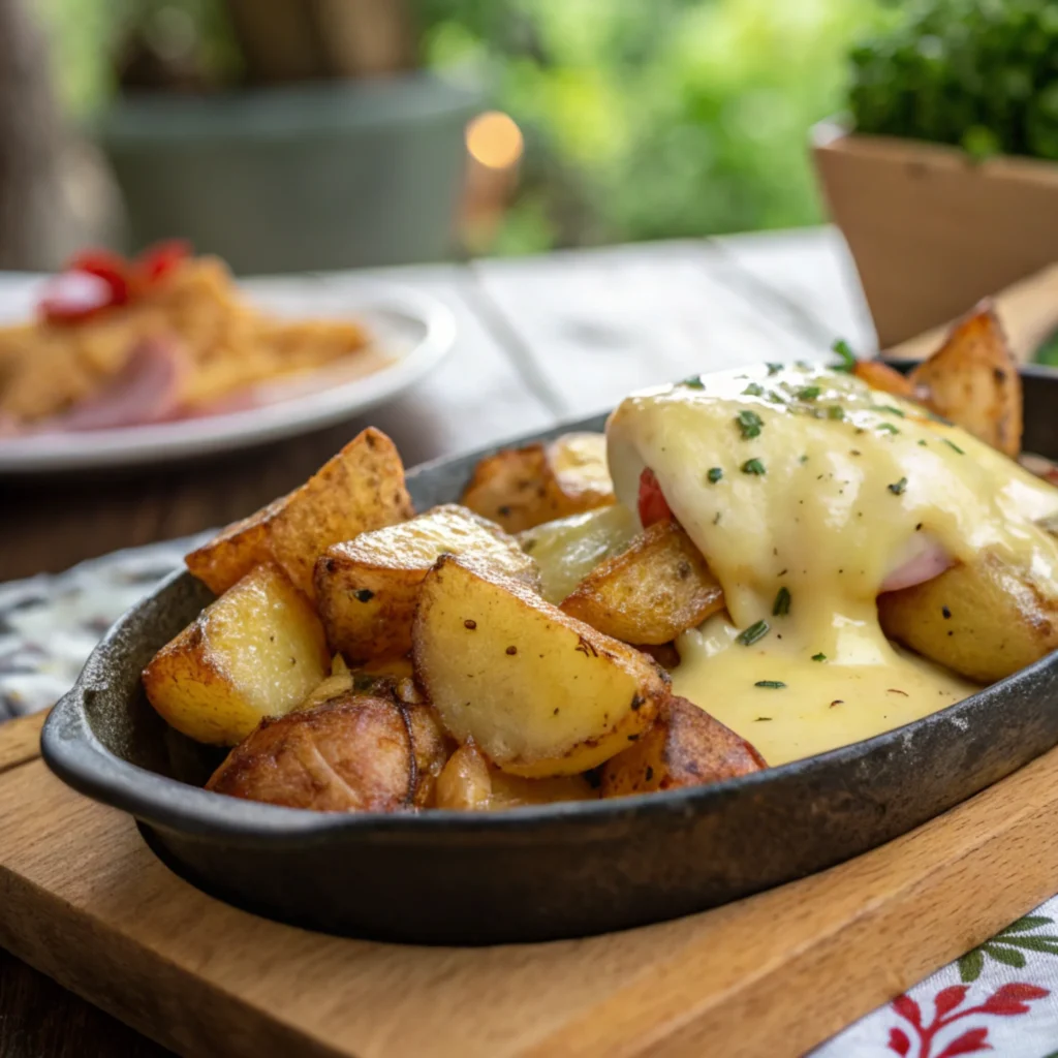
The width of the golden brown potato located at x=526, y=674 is 3.6 centimeters.
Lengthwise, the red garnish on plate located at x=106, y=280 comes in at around 6.2 centimeters.
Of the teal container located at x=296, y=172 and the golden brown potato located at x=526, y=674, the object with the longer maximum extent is the teal container.
